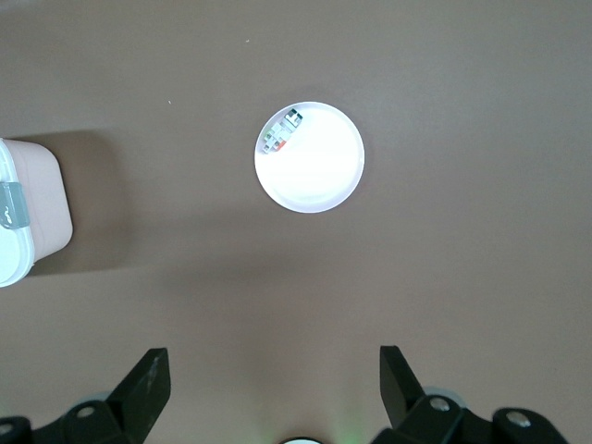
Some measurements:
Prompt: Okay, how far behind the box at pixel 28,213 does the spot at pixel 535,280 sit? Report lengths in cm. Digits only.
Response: 11.5

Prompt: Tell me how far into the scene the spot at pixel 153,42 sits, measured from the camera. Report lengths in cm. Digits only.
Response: 59.4

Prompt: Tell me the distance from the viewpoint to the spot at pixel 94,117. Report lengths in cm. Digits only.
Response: 62.3

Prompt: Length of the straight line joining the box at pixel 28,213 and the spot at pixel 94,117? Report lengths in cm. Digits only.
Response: 20.5

